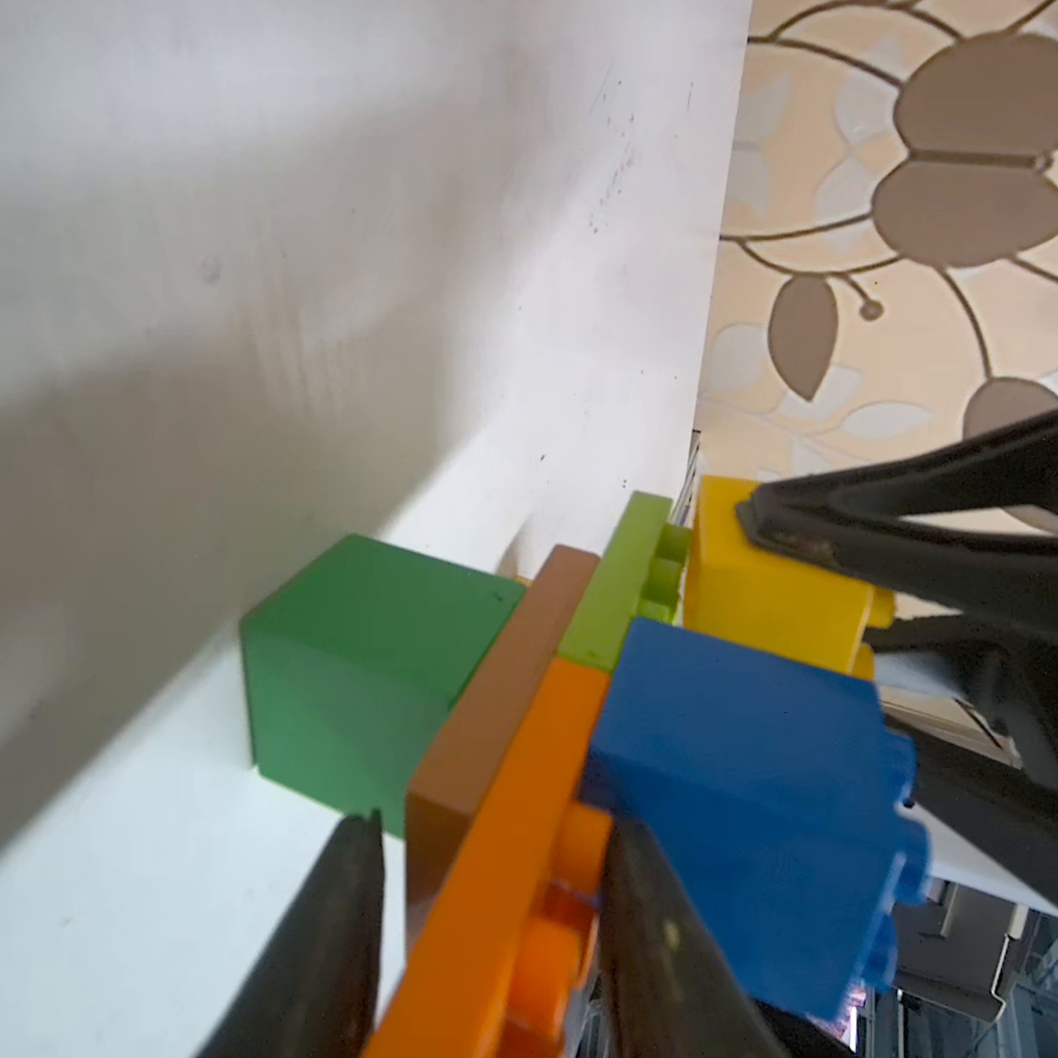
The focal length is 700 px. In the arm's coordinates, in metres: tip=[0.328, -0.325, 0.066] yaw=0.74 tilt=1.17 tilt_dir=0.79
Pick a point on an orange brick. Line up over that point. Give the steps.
Orange brick: pixel (511, 811)
Spot straight below the gripper: (213, 740)
Error right in the image ≈ -0.005 m (measured in the arm's xy plane; from this camera angle, the point appears right of the landing spot)
Error up in the image ≈ 0.015 m (measured in the arm's xy plane; from this camera angle, the point appears below the landing spot)
Image right, in the arm's axes = (cos(yaw), sin(yaw)) = (cos(0.74), sin(0.74)) = (0.738, 0.674)
Image up, in the arm's axes = (-sin(yaw), cos(yaw)) = (-0.674, 0.738)
Move = error right × image right + error up × image up = -0.005 × (0.738, 0.674) + 0.015 × (-0.674, 0.738) = (-0.014, 0.008) m
Target = tip + move = (0.328, -0.325) + (-0.014, 0.008) = (0.314, -0.317) m
Length of the move = √((-0.014)² + 0.008²) = 0.016 m
Lined up to begin with (within 0.02 m)? 0.016 < 0.02, so yes
